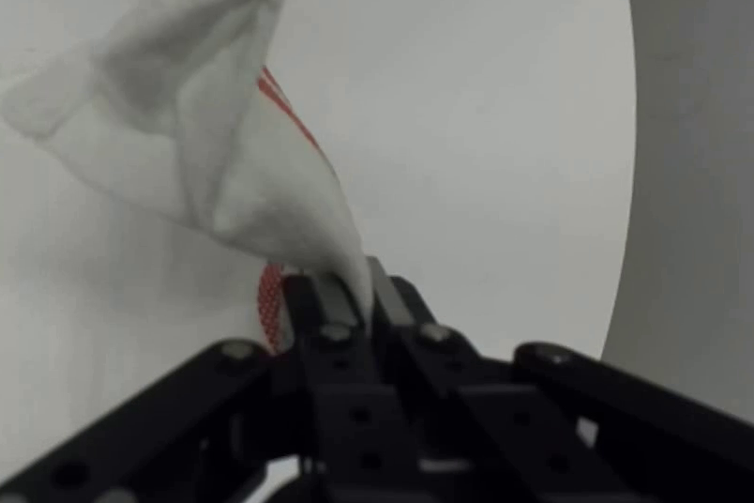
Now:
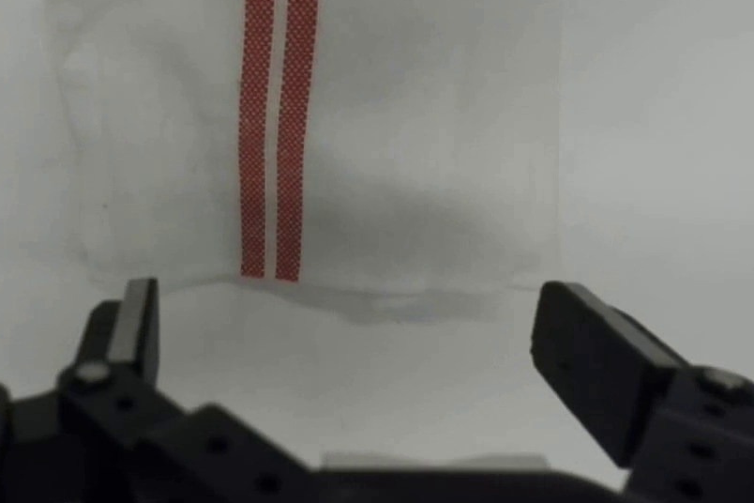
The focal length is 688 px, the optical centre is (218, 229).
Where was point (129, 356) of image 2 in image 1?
on the gripper
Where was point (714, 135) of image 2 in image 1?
hidden
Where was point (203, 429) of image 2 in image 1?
on the gripper
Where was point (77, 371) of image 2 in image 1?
on the gripper
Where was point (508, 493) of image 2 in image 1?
on the gripper
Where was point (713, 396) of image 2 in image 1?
on the gripper
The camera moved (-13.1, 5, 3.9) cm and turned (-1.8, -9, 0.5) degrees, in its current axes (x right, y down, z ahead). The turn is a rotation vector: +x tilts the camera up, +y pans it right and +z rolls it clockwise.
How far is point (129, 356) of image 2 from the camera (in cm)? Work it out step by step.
In image 1: it moves with the camera, so can't triangulate
Depth by eye ~ 12.2 cm
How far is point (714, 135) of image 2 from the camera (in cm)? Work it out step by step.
In image 1: hidden, so can't triangulate
Depth by eye ~ 31.7 cm
